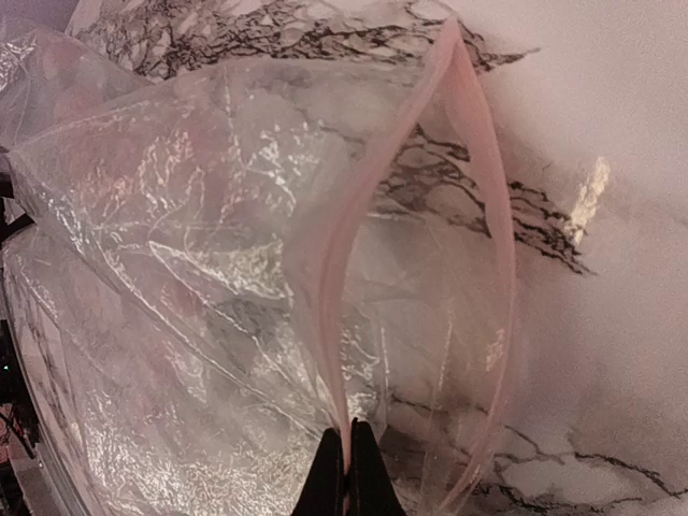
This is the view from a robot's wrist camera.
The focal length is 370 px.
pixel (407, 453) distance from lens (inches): 3.7
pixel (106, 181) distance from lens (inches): 6.8
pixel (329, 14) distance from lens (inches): 4.4
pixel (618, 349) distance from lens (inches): 2.6
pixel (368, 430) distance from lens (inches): 3.5
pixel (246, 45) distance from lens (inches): 5.2
